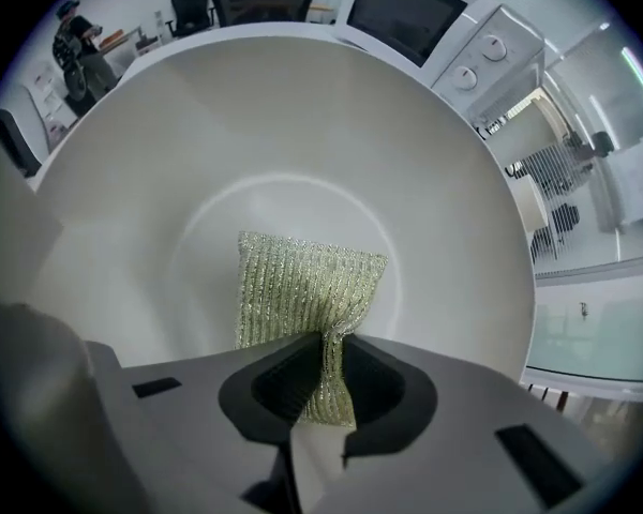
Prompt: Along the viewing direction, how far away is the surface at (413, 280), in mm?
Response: about 120 millimeters

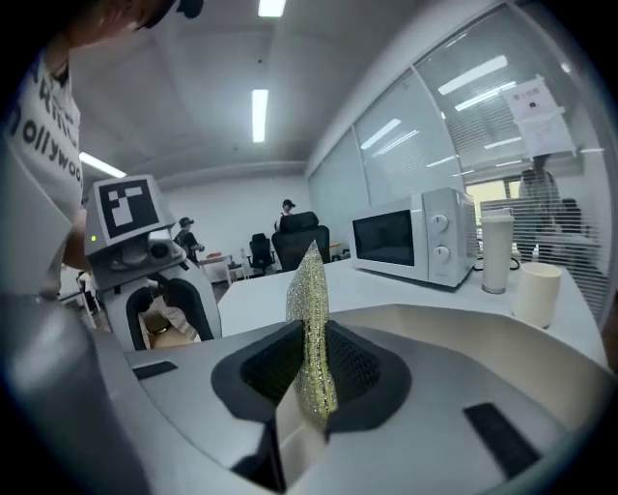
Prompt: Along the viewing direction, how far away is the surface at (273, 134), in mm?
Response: about 2520 millimeters

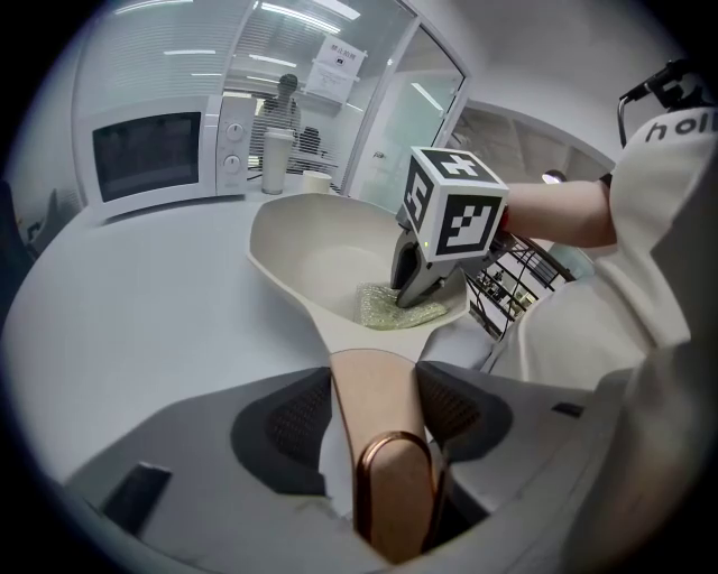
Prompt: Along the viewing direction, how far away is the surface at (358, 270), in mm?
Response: about 307 millimeters

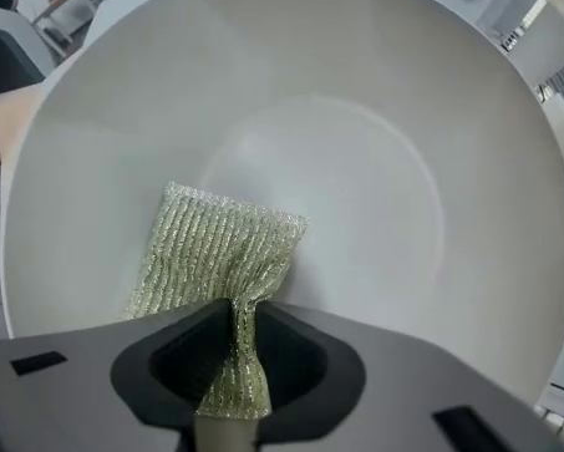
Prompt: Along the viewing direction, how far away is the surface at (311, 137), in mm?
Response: about 137 millimeters

